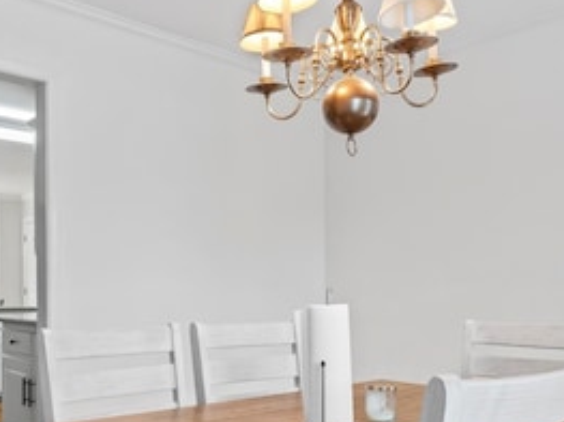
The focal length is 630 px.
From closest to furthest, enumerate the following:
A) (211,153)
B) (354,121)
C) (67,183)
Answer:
1. (354,121)
2. (67,183)
3. (211,153)

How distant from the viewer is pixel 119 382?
1.75 meters

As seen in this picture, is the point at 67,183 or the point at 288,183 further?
the point at 288,183

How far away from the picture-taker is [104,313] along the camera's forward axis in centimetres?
302

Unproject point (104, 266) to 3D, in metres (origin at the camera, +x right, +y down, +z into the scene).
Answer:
(-0.89, 0.29, 3.06)

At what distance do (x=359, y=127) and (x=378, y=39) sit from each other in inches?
12.2

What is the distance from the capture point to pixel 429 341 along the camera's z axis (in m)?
3.62

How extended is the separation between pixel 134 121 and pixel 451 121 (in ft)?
5.79

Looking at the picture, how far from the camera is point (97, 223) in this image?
3057mm

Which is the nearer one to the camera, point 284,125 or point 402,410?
point 402,410

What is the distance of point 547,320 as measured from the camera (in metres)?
3.19

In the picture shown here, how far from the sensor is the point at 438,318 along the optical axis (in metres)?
3.61

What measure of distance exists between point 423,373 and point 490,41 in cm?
188

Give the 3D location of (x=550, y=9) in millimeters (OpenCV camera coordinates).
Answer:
(1284, -949, 3262)

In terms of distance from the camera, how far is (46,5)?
300cm

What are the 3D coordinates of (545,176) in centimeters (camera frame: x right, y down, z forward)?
(132, -15, 330)

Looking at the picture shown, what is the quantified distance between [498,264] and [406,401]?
1706 mm

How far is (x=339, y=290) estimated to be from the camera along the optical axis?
4.12m

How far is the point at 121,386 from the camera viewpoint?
1750 millimetres

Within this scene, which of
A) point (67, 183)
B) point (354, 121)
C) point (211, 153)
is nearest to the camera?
point (354, 121)

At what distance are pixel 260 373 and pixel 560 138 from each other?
2071 mm

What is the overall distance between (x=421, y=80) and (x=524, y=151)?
2.36ft

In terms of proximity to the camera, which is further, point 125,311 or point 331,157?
point 331,157
